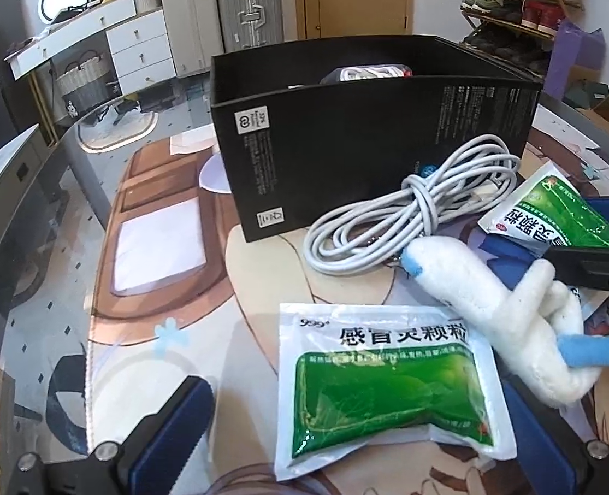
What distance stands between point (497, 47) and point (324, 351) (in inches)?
74.80

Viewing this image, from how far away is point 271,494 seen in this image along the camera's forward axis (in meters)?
0.088

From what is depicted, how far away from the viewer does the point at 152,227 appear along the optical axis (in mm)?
192

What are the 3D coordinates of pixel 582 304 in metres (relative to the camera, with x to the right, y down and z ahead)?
(0.133, 0.025, 0.119)

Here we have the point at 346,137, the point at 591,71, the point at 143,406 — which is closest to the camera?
the point at 143,406

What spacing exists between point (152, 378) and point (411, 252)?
118 millimetres

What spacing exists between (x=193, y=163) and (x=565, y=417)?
0.272 metres

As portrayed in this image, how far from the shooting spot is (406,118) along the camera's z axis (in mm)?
143

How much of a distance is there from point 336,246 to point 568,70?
5.030 feet

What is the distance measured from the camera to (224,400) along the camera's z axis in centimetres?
11.5

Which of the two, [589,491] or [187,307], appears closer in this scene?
[589,491]

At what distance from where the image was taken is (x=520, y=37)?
1251mm

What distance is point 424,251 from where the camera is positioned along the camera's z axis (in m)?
0.121

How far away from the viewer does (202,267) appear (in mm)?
164

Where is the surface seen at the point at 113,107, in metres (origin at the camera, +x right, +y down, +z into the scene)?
(-1.205, -0.882, 1.713)

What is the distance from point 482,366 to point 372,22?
2.788 metres

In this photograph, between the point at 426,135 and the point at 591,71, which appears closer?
the point at 426,135

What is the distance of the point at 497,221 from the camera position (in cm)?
15.4

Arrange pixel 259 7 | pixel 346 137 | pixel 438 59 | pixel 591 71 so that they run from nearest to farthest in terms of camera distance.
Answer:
pixel 346 137, pixel 438 59, pixel 591 71, pixel 259 7

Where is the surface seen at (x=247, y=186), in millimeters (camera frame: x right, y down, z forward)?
(-26, -27, 148)

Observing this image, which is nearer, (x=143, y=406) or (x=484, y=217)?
(x=143, y=406)

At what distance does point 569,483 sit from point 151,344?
157 mm

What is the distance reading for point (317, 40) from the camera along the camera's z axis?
0.210 metres
